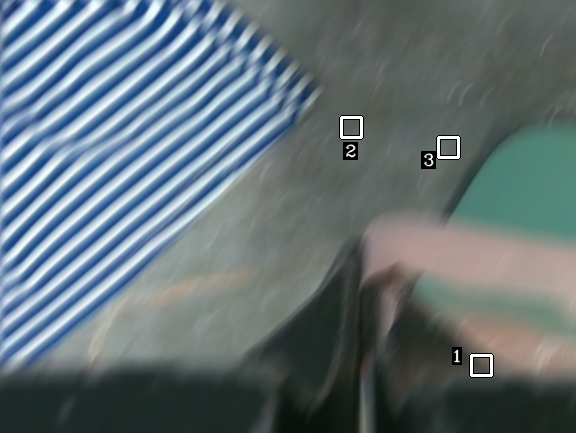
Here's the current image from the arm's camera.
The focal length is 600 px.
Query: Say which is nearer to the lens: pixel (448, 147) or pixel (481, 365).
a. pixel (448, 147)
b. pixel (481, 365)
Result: b
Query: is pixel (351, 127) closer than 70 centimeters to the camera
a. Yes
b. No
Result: a
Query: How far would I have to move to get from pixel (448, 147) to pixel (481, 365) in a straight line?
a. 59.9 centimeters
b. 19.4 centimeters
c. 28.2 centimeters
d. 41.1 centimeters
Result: c
